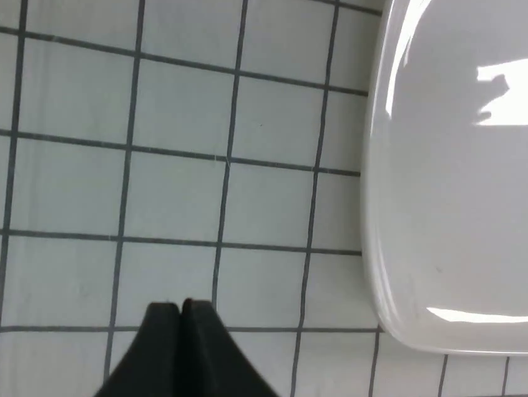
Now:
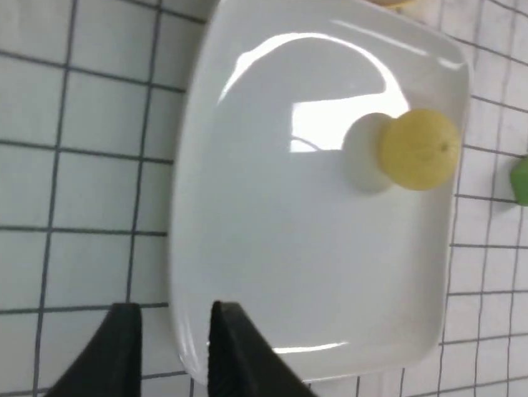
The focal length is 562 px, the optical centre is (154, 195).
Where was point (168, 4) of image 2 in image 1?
out of view
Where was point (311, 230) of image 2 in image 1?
[522, 179]
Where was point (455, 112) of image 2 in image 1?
out of view
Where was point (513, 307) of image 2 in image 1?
out of view
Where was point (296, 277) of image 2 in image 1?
[501, 233]
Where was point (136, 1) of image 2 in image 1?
out of view
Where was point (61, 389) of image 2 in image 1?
on the gripper
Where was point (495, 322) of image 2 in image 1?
out of view
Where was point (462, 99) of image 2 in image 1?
out of view
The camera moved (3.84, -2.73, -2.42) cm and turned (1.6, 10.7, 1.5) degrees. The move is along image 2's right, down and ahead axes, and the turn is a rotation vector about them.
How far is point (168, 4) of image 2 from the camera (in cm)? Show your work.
Match in image 1: out of view, so can't triangulate
Estimated depth ~ 31.5 cm
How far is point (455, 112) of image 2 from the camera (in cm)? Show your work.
Match in image 1: out of view, so can't triangulate
Estimated depth ~ 41.6 cm
